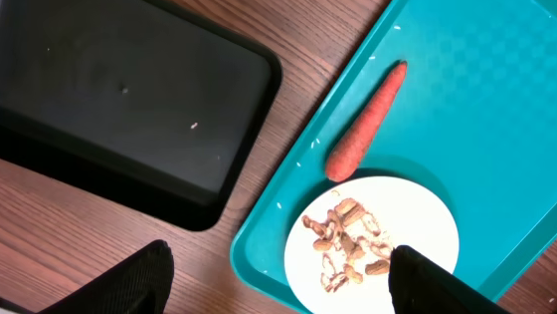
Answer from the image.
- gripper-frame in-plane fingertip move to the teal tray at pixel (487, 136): right 21.3 centimeters and down 6.7 centimeters
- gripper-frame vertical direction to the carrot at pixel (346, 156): down
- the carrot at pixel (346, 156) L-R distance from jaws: right 6.1 centimeters
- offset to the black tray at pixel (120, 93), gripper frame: left 15.6 centimeters, down 2.1 centimeters and forward 22.9 centimeters
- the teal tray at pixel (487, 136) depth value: 33.2 centimeters
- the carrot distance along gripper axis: 20.2 centimeters
